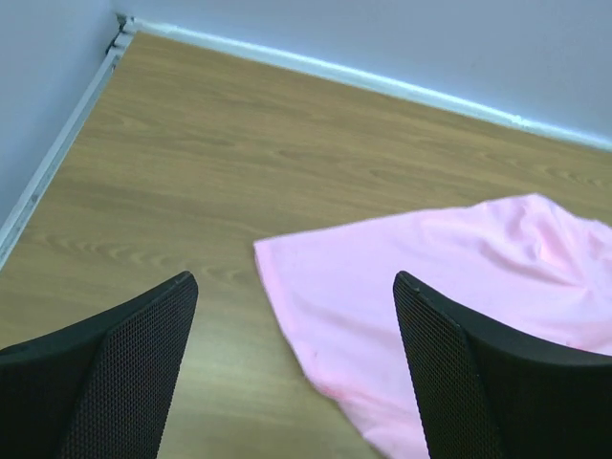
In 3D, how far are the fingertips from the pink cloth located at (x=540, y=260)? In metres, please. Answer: roughly 0.418 metres
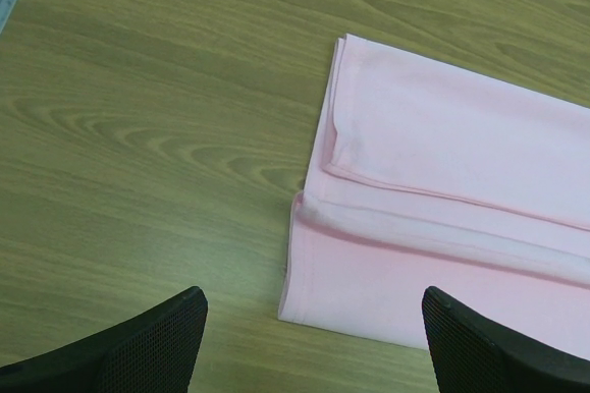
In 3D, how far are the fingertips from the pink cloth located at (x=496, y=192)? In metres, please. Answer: roughly 0.229 metres
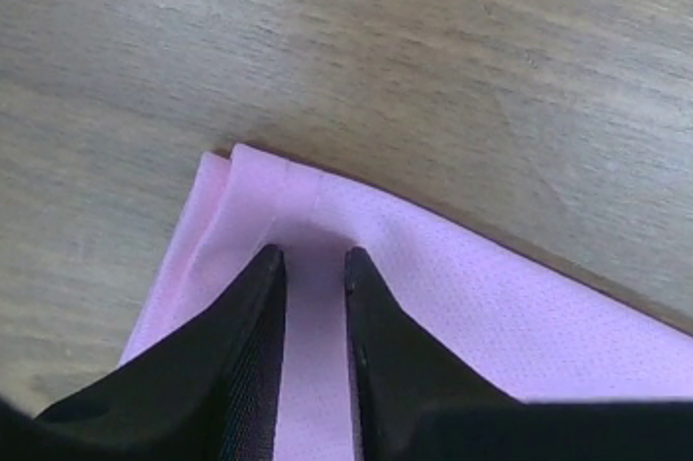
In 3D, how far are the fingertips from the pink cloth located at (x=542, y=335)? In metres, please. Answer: roughly 0.048 metres
